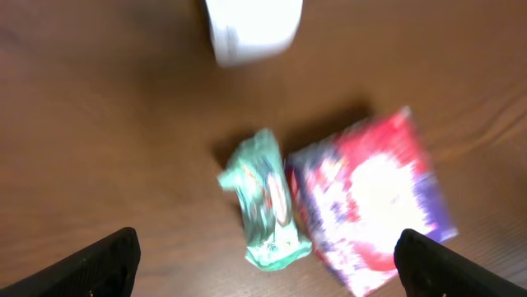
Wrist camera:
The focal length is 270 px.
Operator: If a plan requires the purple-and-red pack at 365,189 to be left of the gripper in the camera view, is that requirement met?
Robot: no
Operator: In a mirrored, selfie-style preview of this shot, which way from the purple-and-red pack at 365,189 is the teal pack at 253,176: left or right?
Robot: right
